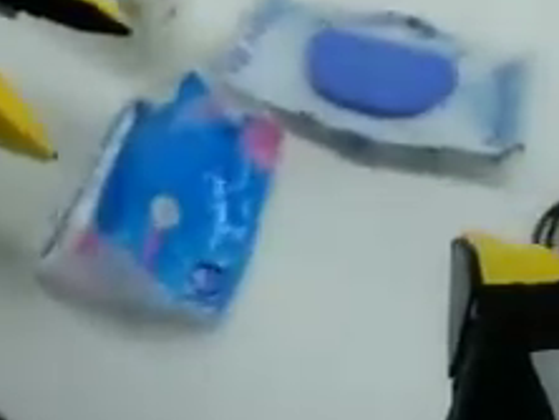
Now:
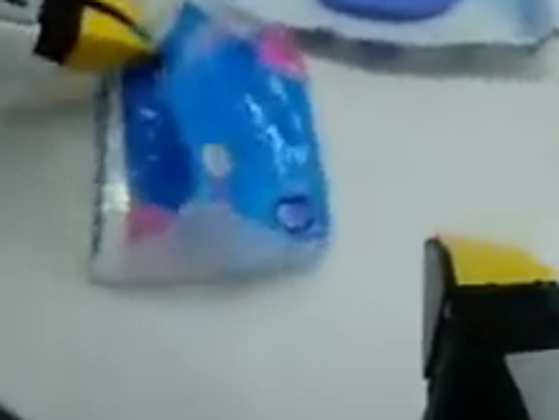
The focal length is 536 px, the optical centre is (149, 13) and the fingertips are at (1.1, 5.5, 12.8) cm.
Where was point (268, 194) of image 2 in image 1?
[192, 257]
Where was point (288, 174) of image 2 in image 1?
[218, 246]
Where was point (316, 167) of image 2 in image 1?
[246, 245]
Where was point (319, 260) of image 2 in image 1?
[221, 325]
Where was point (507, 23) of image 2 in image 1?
[479, 132]
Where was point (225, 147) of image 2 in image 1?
[177, 204]
